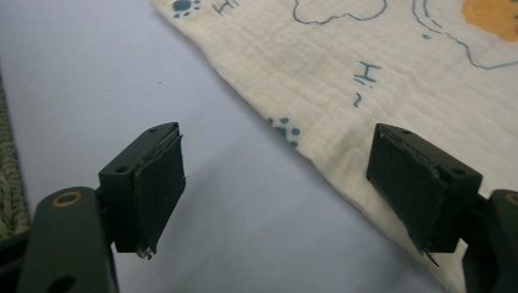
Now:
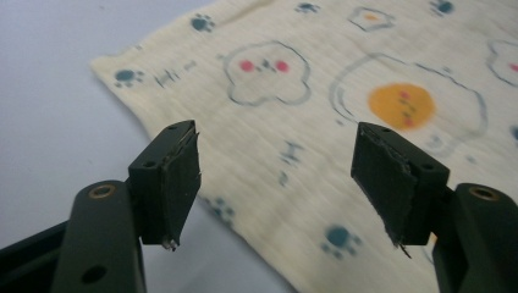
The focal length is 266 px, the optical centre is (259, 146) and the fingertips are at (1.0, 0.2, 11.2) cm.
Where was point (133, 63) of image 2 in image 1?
out of view
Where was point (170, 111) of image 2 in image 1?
[230, 36]
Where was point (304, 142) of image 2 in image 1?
[382, 60]
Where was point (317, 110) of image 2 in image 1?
[396, 24]
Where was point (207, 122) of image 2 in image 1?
[269, 44]
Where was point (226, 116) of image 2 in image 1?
[290, 37]
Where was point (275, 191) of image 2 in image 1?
[347, 111]
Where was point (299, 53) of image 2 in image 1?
out of view
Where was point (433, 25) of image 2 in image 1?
out of view
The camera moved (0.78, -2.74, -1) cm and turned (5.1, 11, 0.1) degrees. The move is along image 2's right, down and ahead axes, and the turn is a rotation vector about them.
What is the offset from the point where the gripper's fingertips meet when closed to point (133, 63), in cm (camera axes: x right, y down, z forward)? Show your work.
In image 1: out of view, so can't triangulate
Depth by eye ≈ 17.1 cm
Right of the camera = (x - centre x) · depth / focal length = (133 - 259) · 17.1 / 266 = -8.1 cm
Down from the camera = (y - centre y) · depth / focal length = (63 - 146) · 17.1 / 266 = -5.3 cm
Offset = (right, down, depth) - fingertips = (-8.1, -5.3, 17.1) - (1.0, 0.2, 11.2) = (-9.1, -5.5, 5.9) cm
Between the fingers? no
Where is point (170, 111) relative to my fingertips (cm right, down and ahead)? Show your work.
In image 1: (230, 36)
Lens distortion: small
Without the rotation = (230, 36) rotated by (-5.1, -11, -0.1) degrees = (178, 59)
Disparity in y = 59 - 111 = -52 px
Pixels from centre = 59 - 146 = -87 px
Depth = (focal length · move down - pixels from centre · move ahead) / disparity = (266 · (-2.74) - (-87) · (-1)) / (-52) = (-728.84 - 87) / (-52) = -815.84 / (-52) = 15.7 cm
Right of the camera = (x - centre x) · depth / focal length = (170 - 259) · 15.7 / 266 = -5.3 cm
Down from the camera = (y - centre y) · depth / focal length = (111 - 146) · 15.7 / 266 = -2.1 cm
Offset = (right, down, depth) - fingertips = (-5.3, -2.1, 15.7) - (1.0, 0.2, 11.2) = (-6.3, -2.3, 4.5) cm
Between the fingers? no
